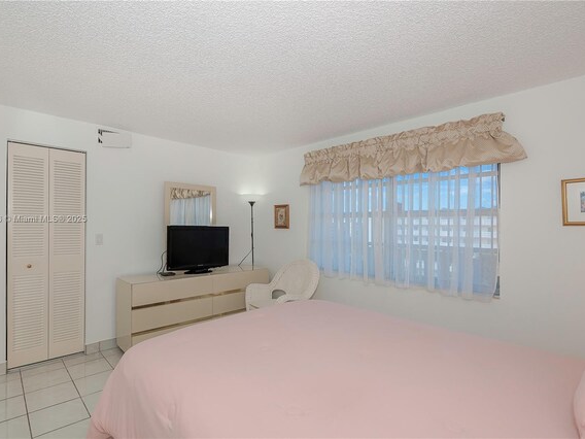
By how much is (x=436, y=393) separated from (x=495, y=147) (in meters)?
2.15

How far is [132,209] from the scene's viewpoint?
141 inches

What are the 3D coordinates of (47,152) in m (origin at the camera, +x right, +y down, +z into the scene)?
(-2.43, -0.67, 3.02)

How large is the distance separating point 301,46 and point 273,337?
1771mm

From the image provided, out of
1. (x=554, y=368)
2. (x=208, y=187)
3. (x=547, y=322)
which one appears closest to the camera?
(x=554, y=368)

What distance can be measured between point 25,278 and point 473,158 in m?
4.22

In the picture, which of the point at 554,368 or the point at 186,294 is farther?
the point at 186,294

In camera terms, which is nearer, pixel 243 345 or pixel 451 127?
pixel 243 345

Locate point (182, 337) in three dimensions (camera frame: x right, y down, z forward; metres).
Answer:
(-0.66, 0.70, 1.84)

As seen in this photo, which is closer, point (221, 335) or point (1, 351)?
point (221, 335)

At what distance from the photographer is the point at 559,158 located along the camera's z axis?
242 centimetres

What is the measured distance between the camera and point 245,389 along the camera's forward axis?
1263 mm

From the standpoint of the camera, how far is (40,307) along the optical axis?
9.73 ft

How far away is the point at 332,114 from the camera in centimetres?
308

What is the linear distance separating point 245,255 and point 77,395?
266cm

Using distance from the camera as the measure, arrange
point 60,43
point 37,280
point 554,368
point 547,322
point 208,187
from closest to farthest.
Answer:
point 554,368 → point 60,43 → point 547,322 → point 37,280 → point 208,187

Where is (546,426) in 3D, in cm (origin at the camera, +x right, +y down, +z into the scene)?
(85, 69, 106)

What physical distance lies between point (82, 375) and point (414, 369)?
114 inches

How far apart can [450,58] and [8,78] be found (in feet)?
10.3

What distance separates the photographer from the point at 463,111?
2.89 m

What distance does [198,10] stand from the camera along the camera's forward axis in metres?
1.55

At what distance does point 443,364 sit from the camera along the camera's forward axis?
154cm

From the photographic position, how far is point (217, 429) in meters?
1.03
